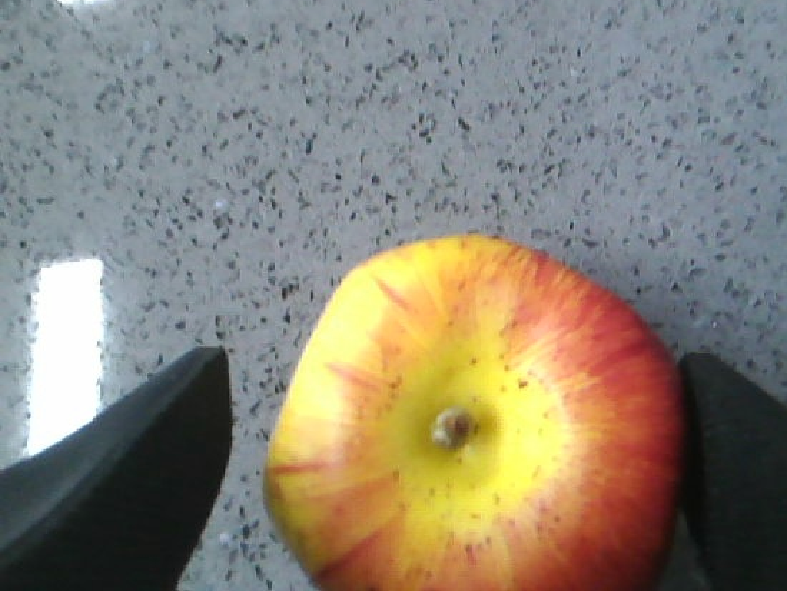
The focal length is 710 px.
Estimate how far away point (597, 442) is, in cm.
10.1
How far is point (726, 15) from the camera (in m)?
0.192
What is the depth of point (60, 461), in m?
0.083
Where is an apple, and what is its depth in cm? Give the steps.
Pixel: (478, 434)
Edges: (281, 412), (681, 412)
Apparent size = 681 - 281 = 400 px
Actual size ≈ 6.1 cm
Depth = focal length × actual size / apparent size = 710 × 6.1 / 400 = 10.8 cm
